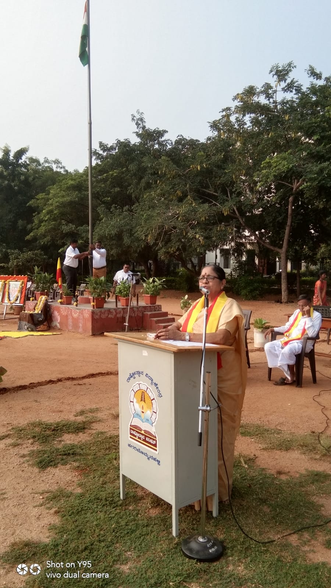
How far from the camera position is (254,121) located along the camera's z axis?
53.5 feet

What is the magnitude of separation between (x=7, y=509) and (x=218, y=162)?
17840 millimetres

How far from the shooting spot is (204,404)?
7.93 feet

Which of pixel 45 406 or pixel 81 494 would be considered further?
pixel 45 406

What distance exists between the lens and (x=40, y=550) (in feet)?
7.68

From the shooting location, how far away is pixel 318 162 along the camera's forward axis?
14312mm

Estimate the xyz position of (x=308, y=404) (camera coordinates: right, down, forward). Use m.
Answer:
(1.76, 1.36, 5.11)

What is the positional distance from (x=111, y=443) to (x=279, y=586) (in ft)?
6.82

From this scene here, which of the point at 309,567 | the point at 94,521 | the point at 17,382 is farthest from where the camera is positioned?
the point at 17,382

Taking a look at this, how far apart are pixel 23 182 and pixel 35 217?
3.33 metres

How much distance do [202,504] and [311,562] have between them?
2.17 ft

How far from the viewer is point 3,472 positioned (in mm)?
3328

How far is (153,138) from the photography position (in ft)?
70.9

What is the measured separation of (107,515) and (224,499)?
79 centimetres

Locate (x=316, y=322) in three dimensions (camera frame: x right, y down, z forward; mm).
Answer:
(2194, 420, 6031)

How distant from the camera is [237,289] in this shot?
20.7 metres

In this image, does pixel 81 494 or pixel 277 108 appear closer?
pixel 81 494

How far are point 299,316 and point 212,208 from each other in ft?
40.7

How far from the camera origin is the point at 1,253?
26578 mm

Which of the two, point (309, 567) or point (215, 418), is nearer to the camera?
point (309, 567)

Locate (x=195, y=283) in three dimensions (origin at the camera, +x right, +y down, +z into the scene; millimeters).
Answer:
(1687, -583, 23078)

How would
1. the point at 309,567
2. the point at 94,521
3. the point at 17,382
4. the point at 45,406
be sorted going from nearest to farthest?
the point at 309,567 < the point at 94,521 < the point at 45,406 < the point at 17,382

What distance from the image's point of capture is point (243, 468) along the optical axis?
11.1 ft
